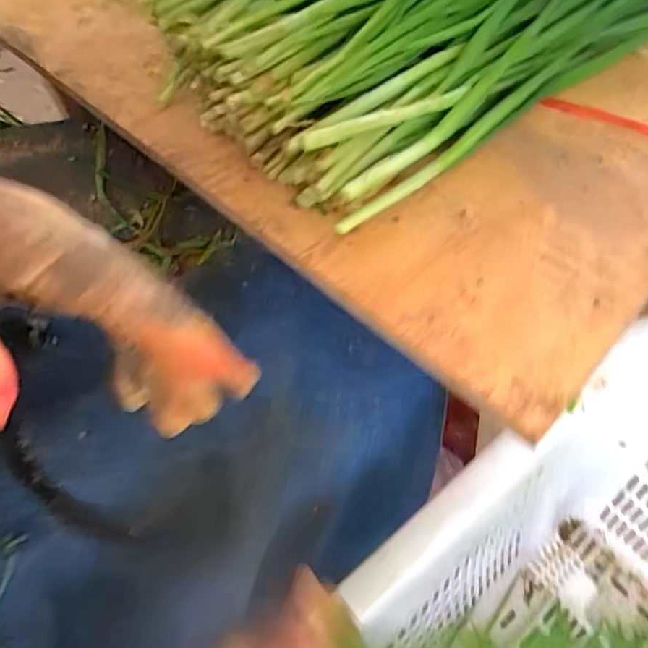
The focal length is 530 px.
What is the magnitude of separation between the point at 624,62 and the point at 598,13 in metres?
0.03

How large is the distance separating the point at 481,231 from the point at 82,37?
309 millimetres

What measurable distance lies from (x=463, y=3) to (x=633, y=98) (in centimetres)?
10.6

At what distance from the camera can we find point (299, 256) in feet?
0.77

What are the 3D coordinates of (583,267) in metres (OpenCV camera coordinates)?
(0.107, -0.023, 0.204)

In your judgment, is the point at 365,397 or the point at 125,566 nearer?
the point at 125,566

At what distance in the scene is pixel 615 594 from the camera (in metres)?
0.55

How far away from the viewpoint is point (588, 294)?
0.20 meters

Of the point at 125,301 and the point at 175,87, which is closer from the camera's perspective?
the point at 125,301

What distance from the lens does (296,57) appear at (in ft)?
0.76

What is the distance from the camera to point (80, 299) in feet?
0.57

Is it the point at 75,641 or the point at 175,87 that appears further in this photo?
the point at 175,87

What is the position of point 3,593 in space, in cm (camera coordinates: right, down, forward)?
(-12.9, 11.1, 25.3)

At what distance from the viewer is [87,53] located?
1.176ft

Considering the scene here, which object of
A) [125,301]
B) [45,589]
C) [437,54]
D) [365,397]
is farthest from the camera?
[365,397]

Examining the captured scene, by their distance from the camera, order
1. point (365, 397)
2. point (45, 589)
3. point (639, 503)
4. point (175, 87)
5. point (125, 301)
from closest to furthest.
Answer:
1. point (125, 301)
2. point (45, 589)
3. point (175, 87)
4. point (365, 397)
5. point (639, 503)

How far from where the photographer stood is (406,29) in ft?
0.75

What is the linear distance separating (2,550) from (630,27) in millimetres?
388

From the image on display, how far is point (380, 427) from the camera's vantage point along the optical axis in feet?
1.15

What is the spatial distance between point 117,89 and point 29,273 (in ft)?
0.68

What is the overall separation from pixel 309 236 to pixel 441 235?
5.9cm

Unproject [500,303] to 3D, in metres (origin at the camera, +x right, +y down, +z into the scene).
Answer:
(0.071, -0.008, 0.202)

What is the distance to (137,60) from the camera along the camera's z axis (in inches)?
13.52
